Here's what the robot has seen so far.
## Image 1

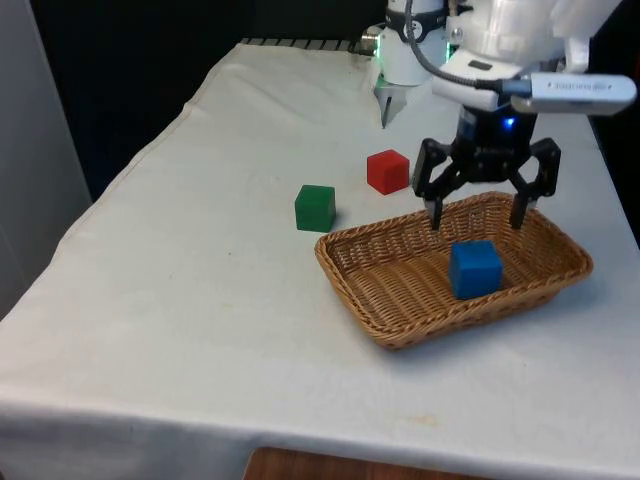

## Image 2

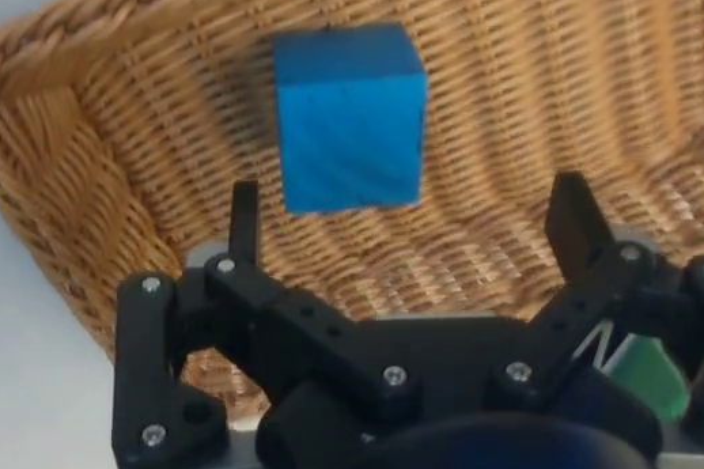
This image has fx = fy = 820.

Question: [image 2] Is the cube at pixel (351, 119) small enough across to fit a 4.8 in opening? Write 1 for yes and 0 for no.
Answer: 1

